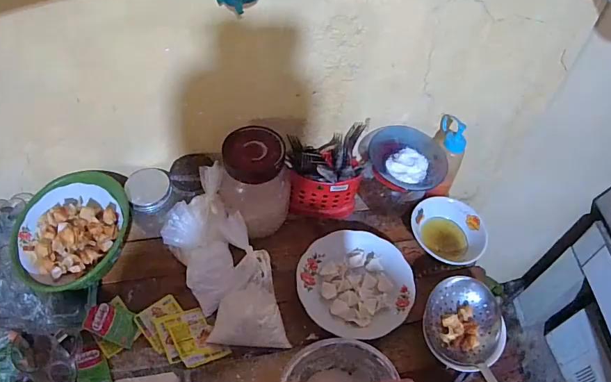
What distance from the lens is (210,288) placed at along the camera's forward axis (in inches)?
27.26

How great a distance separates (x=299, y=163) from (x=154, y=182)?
0.887 feet

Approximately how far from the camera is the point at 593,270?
1226 mm

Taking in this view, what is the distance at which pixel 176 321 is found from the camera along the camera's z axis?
0.680 metres

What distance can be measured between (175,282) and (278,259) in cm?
19.4

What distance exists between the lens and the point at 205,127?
73.1cm

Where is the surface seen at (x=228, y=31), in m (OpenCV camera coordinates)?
(-0.114, -0.239, 0.601)

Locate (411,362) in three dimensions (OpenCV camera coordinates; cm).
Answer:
(18.6, 29.7, 69.2)

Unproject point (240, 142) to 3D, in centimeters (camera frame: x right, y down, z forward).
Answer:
(-10.5, -8.1, 69.7)

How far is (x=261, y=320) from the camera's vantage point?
65.2cm

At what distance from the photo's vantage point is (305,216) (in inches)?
35.17

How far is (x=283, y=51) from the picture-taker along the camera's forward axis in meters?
0.650

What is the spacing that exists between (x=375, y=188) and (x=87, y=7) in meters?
0.602

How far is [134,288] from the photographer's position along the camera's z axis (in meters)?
0.726

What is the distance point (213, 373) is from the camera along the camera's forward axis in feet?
2.131

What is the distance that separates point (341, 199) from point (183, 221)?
313mm
